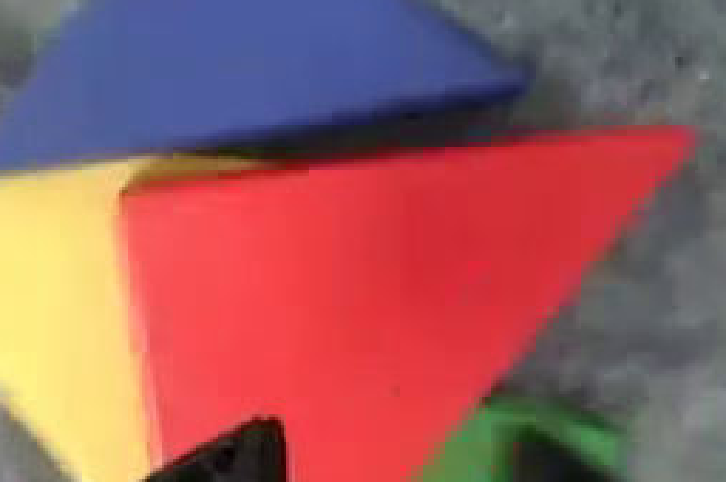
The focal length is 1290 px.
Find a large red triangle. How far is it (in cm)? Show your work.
Location: (350, 301)
Opposite edges: (250, 173), (494, 380)
Span in pixels = sqrt((494 - 250)^2 + (380 - 173)^2) = 320 px
Actual span: about 3.9 cm
Distance = focal length * actual span / span in pixels = 1290 * 3.9 / 320 = 15.7 cm
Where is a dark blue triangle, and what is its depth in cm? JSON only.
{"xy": [231, 32], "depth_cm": 15.7}
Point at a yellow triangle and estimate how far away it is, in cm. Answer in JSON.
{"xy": [4, 262], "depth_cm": 15.9}
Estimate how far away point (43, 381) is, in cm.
16.2
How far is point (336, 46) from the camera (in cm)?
15.7
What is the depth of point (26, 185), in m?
0.158
